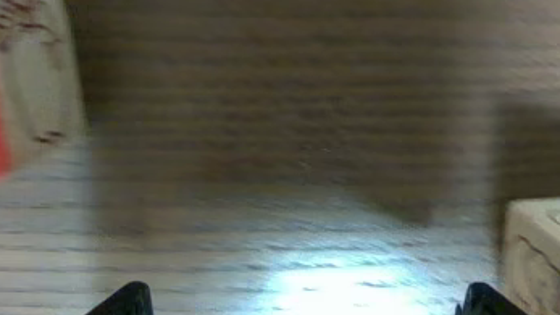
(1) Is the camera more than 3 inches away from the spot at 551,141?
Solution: yes
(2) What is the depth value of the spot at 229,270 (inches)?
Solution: 5
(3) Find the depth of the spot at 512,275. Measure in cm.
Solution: 11
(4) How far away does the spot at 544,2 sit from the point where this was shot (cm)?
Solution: 10
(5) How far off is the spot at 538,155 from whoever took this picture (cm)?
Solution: 11
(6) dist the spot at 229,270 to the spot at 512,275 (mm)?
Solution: 60
